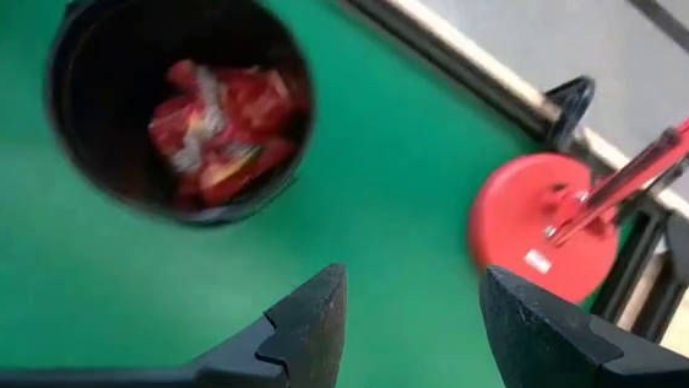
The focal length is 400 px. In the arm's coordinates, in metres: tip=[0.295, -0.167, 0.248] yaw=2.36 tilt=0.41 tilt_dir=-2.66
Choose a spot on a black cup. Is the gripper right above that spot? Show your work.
Black cup: at (123, 37)
Where the gripper would land: (362, 248)
Error right in the image ≈ -0.158 m
Error up in the image ≈ 0.136 m
Image right, in the arm's axes = (cos(yaw), sin(yaw)) = (cos(2.36), sin(2.36)) = (-0.710, 0.704)
Image up, in the arm's axes = (-sin(yaw), cos(yaw)) = (-0.704, -0.710)
Move = error right × image right + error up × image up = -0.158 × (-0.710, 0.704) + 0.136 × (-0.704, -0.710) = (0.016, -0.208) m
Goal = tip + move = (0.295, -0.167) + (0.016, -0.208) = (0.311, -0.375) m
Length of the move = √(0.016² + (-0.208)²) = 0.209 m
Lined up (within 0.02 m)? 0.209 ≥ 0.02, so no
